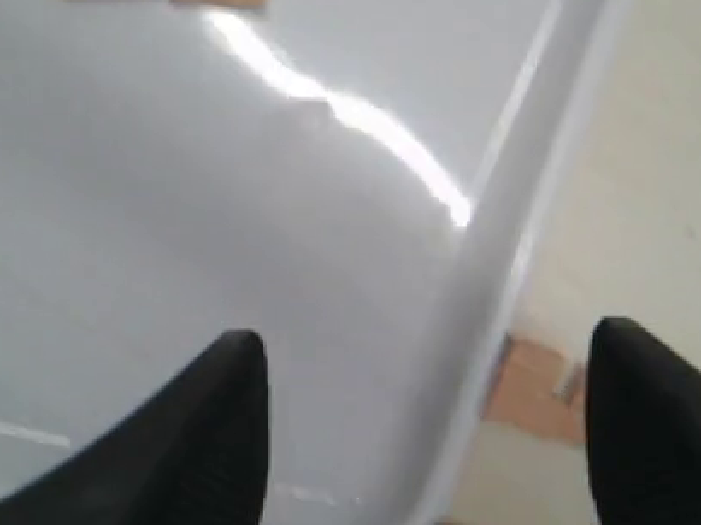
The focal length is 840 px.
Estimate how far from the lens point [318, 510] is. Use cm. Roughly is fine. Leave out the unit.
25
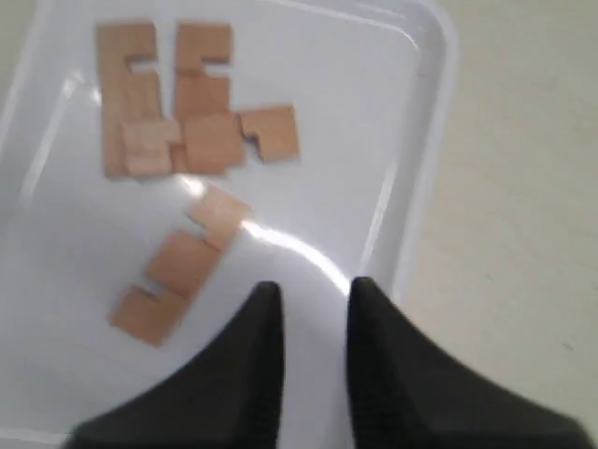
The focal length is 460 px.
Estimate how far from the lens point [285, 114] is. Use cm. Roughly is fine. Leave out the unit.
22
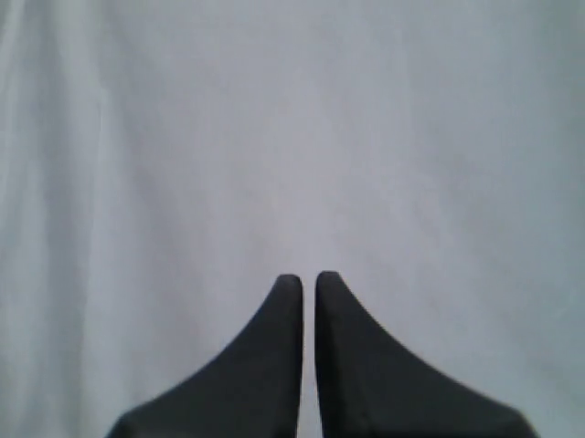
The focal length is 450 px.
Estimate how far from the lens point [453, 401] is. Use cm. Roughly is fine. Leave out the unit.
6
